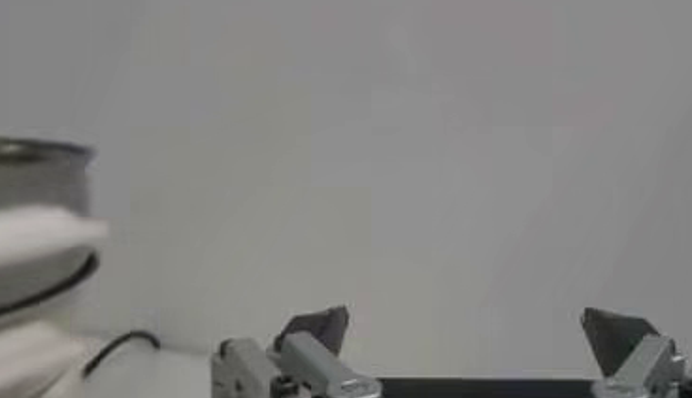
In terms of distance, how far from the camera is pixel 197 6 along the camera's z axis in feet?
2.031

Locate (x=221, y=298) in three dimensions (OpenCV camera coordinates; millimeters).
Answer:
(-121, 99, 648)

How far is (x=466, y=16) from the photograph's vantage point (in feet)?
1.689

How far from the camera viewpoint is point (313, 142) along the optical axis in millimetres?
586

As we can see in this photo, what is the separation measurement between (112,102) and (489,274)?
422 millimetres

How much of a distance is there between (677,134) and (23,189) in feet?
1.462

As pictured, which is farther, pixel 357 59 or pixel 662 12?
pixel 357 59

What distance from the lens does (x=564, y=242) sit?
0.508 meters

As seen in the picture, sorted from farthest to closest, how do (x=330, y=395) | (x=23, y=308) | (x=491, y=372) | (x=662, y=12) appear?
1. (x=491, y=372)
2. (x=662, y=12)
3. (x=23, y=308)
4. (x=330, y=395)

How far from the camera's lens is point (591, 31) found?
0.476 meters

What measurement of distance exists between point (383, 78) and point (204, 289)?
283 millimetres

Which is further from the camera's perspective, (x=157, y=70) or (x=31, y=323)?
(x=157, y=70)

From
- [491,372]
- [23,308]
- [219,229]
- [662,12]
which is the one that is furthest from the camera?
[219,229]

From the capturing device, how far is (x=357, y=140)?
0.569 meters

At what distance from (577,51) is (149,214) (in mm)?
451

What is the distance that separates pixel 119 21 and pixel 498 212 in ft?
1.402

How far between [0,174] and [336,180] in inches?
11.87

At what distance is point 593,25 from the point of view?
47.5 centimetres

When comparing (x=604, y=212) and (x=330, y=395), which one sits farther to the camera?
(x=604, y=212)

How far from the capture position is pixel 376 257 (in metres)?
0.577

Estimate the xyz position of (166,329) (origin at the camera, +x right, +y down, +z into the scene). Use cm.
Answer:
(-18.1, 13.4, 67.7)

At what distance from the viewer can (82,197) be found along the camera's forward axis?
1.298 ft

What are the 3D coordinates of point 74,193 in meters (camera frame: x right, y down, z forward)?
(-0.153, -0.004, 0.381)
